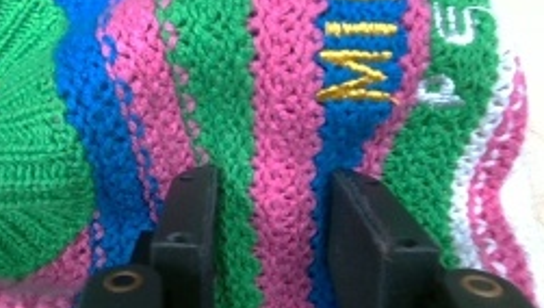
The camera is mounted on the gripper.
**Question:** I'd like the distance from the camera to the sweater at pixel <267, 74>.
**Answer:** about 94 millimetres

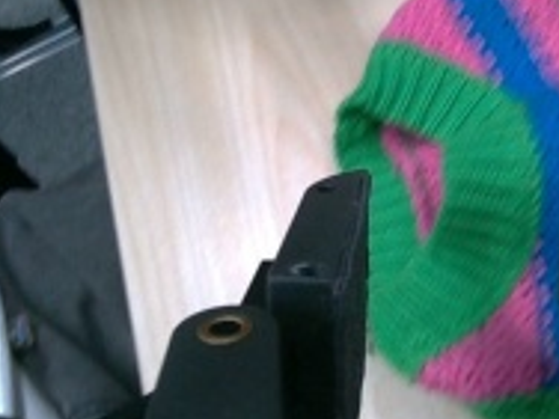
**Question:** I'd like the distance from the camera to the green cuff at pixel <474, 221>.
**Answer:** about 149 millimetres

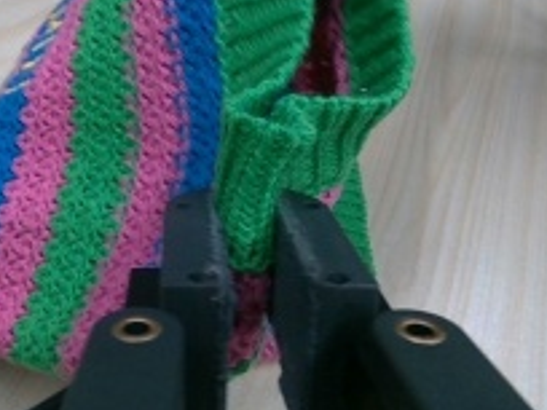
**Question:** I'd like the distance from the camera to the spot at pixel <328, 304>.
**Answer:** about 76 millimetres

